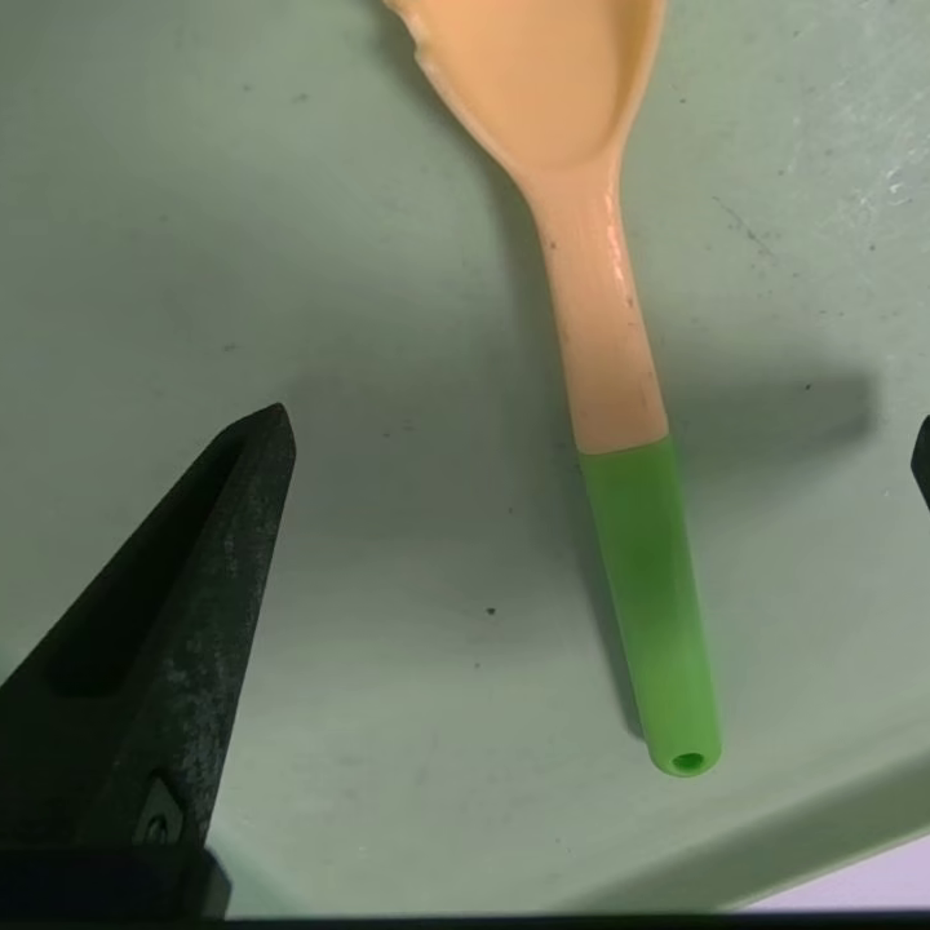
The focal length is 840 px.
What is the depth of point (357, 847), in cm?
18.4
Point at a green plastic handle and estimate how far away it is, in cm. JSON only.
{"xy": [633, 488], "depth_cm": 12.8}
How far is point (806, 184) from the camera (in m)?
0.120
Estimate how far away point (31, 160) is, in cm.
11.8
